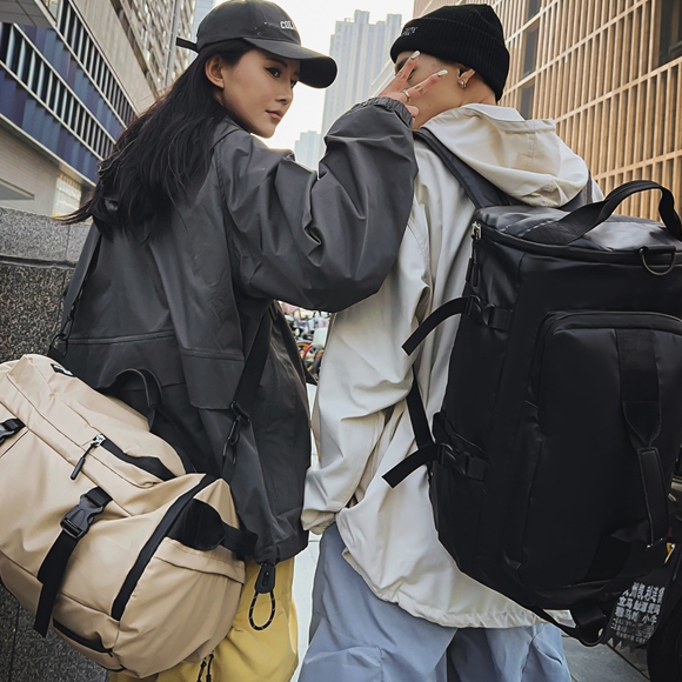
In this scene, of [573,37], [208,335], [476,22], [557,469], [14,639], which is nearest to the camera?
[557,469]

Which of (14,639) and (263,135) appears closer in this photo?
(263,135)

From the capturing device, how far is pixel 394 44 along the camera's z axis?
1789 millimetres

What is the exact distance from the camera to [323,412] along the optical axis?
1.33 m

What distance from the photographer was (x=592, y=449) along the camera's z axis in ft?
3.61

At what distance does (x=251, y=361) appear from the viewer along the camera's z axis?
1.42 metres

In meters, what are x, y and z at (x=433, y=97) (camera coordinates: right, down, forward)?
(0.20, -0.53, 1.62)

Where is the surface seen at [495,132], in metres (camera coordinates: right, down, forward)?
(0.28, -0.38, 1.36)

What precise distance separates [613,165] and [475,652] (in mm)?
38091

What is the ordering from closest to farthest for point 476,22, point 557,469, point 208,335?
point 557,469 < point 208,335 < point 476,22

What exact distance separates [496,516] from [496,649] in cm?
39

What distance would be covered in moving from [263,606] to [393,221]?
755 mm

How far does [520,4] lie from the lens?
1904 inches

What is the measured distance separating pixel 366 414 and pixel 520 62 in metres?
50.6

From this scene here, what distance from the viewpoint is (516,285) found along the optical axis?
1126mm

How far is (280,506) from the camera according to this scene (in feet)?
4.55

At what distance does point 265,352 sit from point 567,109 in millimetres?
43159

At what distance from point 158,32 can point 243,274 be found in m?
56.9

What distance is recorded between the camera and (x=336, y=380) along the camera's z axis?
134 centimetres

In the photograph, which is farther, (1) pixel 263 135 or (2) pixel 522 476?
(1) pixel 263 135

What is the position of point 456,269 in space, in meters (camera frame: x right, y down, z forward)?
(0.21, -0.13, 1.38)

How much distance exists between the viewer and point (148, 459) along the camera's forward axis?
1.26 m
